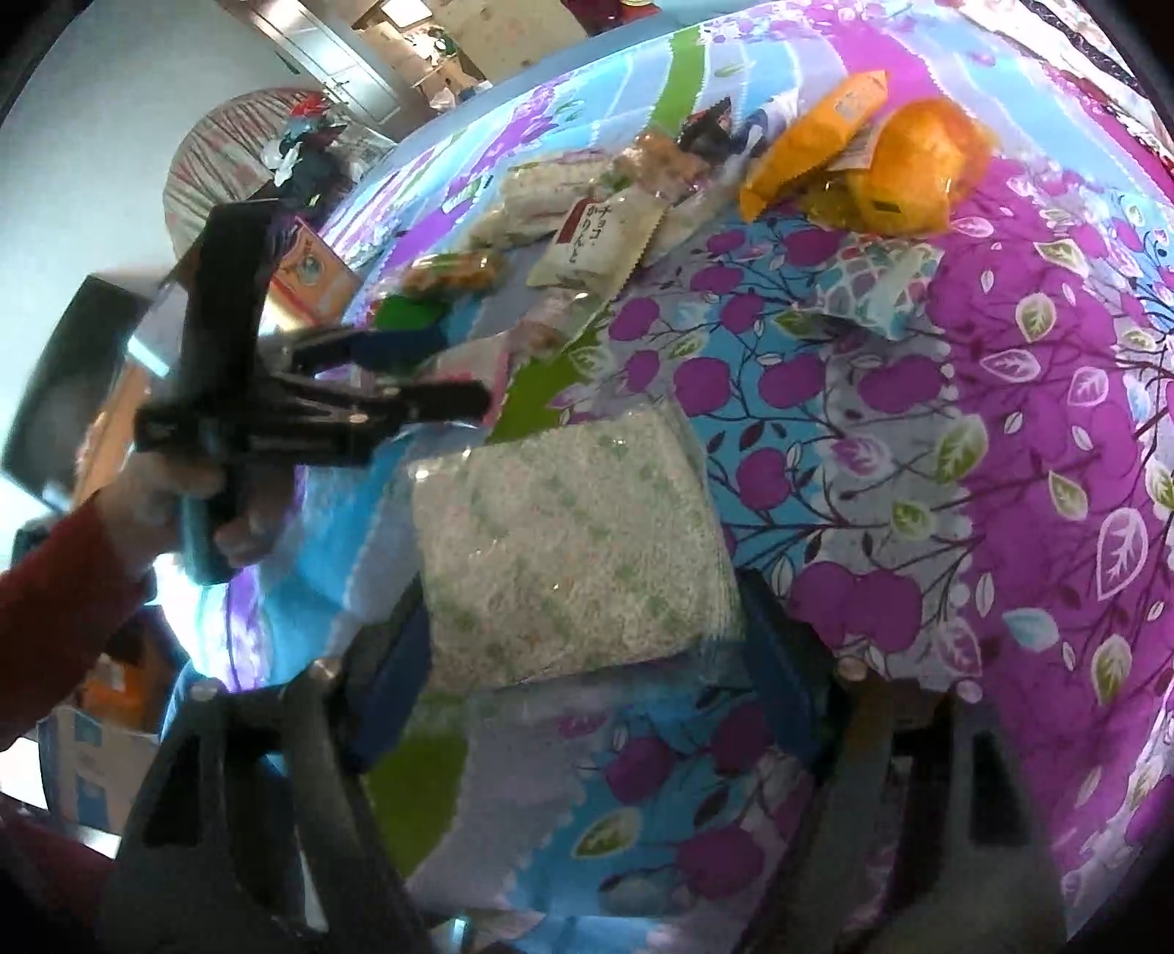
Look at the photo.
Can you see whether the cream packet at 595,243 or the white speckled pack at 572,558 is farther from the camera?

cream packet

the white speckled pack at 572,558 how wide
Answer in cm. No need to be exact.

7

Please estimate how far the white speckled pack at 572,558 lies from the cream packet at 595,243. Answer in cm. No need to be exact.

16

